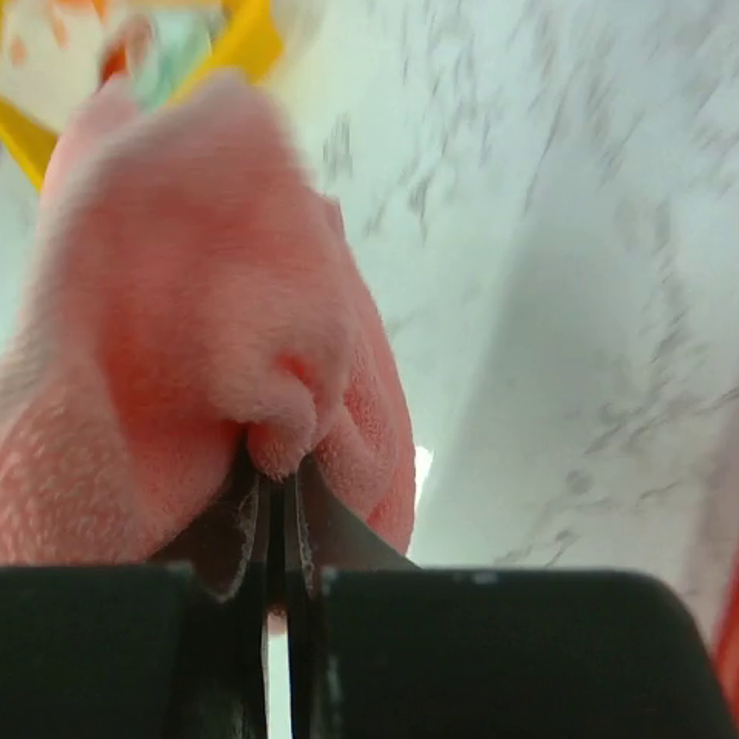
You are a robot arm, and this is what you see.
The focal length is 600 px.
Tell me if the yellow tray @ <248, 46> is further right than the fingers. Answer yes or no. No
how much left or right till im lined up with the pink towel @ <200, 319>
(in mm) Left: 14 mm
How far must the jaws travel forward to reach the level of the yellow tray, in mm? Approximately 414 mm
Depth estimate for the pink towel @ <200, 319>, please. (in mm) Approximately 109 mm
